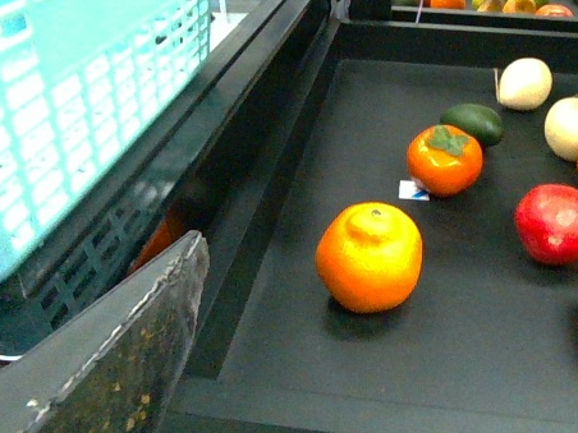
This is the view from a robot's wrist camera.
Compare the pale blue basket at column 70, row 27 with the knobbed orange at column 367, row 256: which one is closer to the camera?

pale blue basket

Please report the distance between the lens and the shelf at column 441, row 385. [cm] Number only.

42.5

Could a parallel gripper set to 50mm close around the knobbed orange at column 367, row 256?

No

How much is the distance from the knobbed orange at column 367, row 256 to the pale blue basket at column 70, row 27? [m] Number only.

0.289

